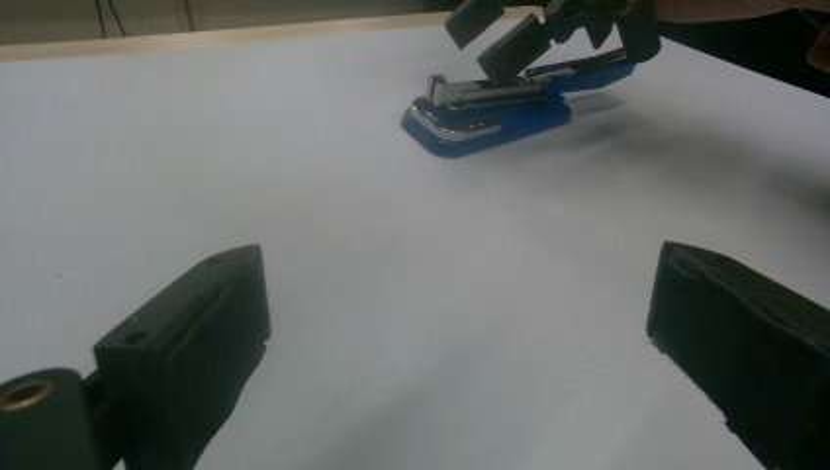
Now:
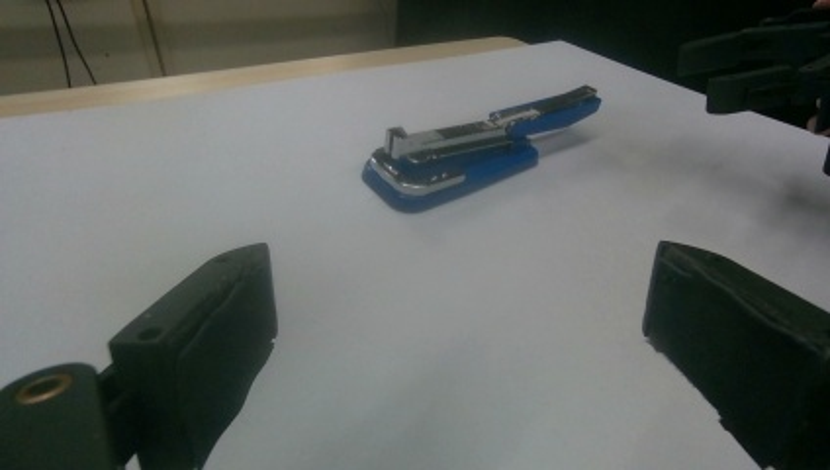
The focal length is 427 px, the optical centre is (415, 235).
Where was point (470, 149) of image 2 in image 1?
[506, 102]
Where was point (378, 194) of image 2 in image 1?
[417, 140]
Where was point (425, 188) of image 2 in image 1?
[463, 135]
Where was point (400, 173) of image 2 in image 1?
[439, 119]
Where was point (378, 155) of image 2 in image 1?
[418, 103]
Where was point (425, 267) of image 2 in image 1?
[462, 204]
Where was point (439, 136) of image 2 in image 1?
[478, 86]
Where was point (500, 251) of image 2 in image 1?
[532, 195]
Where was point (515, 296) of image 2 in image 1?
[546, 233]
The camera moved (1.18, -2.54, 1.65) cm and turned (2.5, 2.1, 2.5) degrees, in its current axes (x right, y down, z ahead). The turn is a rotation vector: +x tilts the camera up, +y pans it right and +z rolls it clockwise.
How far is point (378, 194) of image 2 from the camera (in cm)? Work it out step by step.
Same point in image 1: (417, 140)
Lens distortion: small
With the camera's turn undone = (417, 140) rotated by (-2.5, -2.1, -2.5) degrees = (398, 160)
Disparity in y = 160 - 194 = -34 px
Pixels from centre = 160 - 235 = -75 px
Depth = (focal length × move down - pixels from centre × move ahead) / disparity = (427 × (-2.54) - (-75) × 1.65) / (-34) = (-1084.58 - (-123.75)) / (-34) = -960.83 / (-34) = 28.3 cm
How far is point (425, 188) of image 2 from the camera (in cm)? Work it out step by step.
Same point in image 1: (463, 135)
Lens distortion: small
With the camera's turn undone = (463, 135) rotated by (-2.5, -2.1, -2.5) degrees = (443, 153)
Disparity in y = 153 - 188 = -35 px
Pixels from centre = 153 - 235 = -82 px
Depth = (focal length × move down - pixels from centre × move ahead) / disparity = (427 × (-2.54) - (-82) × 1.65) / (-35) = (-1084.58 - (-135.3)) / (-35) = -949.28 / (-35) = 27.1 cm
